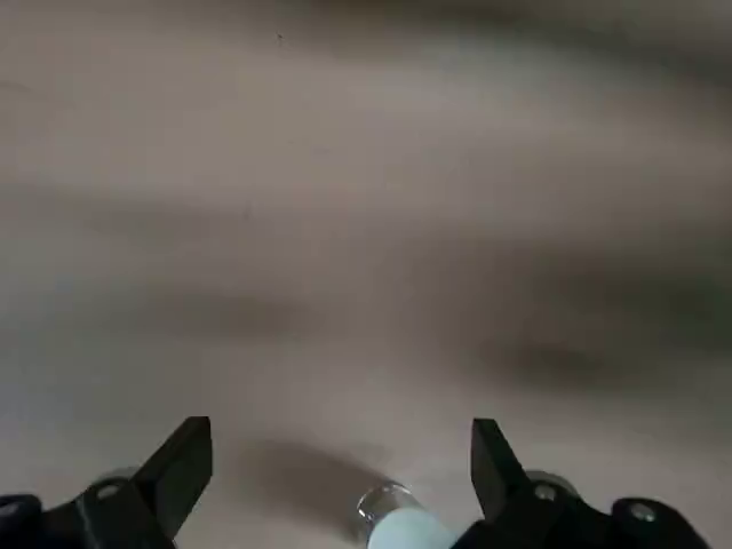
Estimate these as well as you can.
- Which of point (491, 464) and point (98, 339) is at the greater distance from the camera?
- Point (98, 339)
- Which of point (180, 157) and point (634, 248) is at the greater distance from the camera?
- Point (634, 248)
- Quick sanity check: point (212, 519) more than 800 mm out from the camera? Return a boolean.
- False
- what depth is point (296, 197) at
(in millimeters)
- About 418 mm
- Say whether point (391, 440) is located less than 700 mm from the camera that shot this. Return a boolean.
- True
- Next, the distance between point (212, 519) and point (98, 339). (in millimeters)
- About 176 mm
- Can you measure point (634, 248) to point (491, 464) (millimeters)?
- About 439 mm
